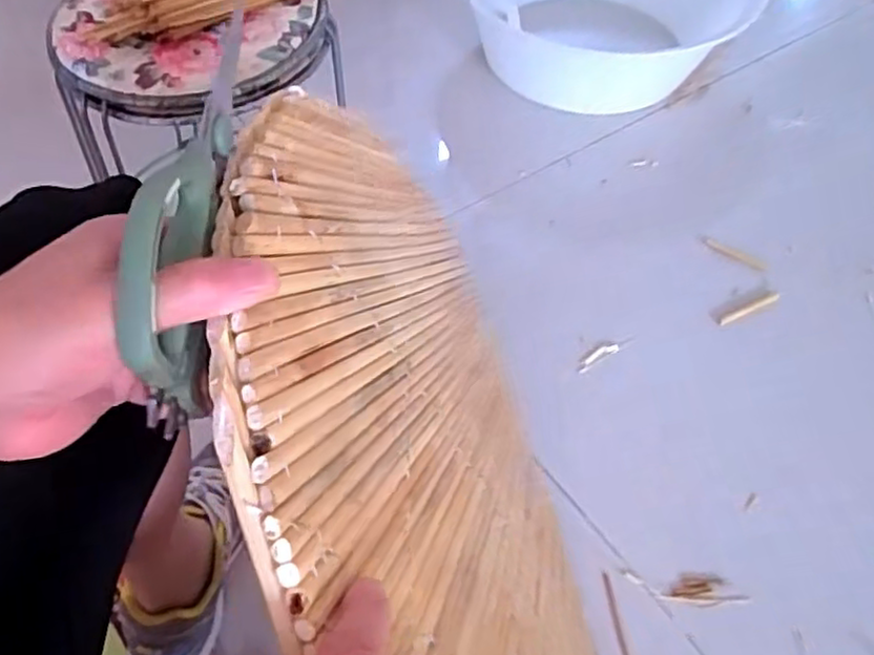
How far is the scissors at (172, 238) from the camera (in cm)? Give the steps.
Edge pixels: (238, 12), (199, 416)
Real size across the view ≈ 15.7 cm
Apparent size = √((238 − 199)² + (416 − 12)²) = 406 px
Focal length ≈ 720 px
Distance = focal length × real size ÷ apparent size = 720 × 15.7 ÷ 406 = 27.8 cm
